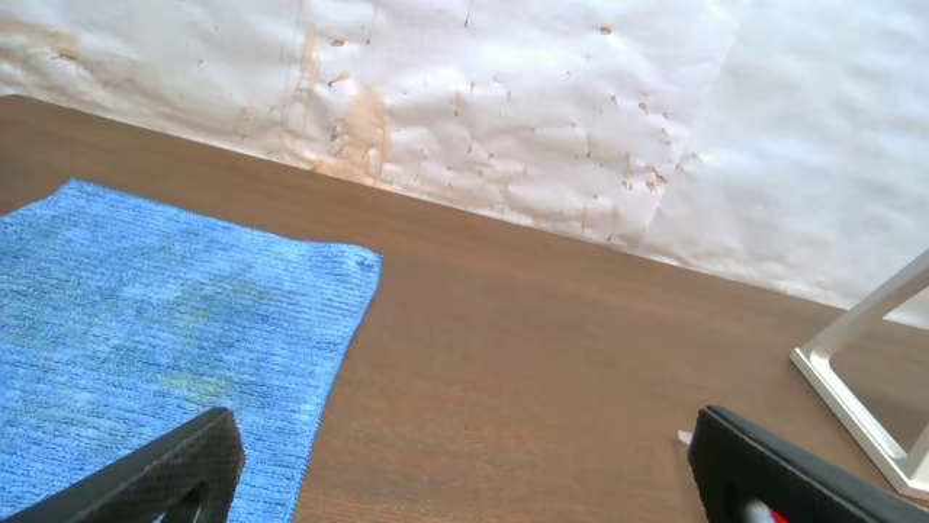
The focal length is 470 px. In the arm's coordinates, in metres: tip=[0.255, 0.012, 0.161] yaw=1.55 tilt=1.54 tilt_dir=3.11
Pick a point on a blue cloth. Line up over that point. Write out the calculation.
Blue cloth: pixel (179, 313)
Spot straight below the gripper: below the image
Gap right in the image ~ -0.169 m
Gap up in the image ~ 0.191 m
Image right, in the arm's axes = (cos(yaw), sin(yaw)) = (cos(1.55), sin(1.55)) = (0.021, 1.000)
Image up, in the arm's axes = (-sin(yaw), cos(yaw)) = (-1.000, 0.021)
Move = gap right * image right + gap up * image up = -0.169 * (0.021, 1.000) + 0.191 * (-1.000, 0.021) = (-0.195, -0.165) m
Target = tip + move = (0.255, 0.012) + (-0.195, -0.165) = (0.060, -0.153) m
Distance to move = sqrt((-0.195)**2 + (-0.165)**2) = 0.255 m
Lined up before moving (within 0.02 m)? 0.255 >= 0.02, so no
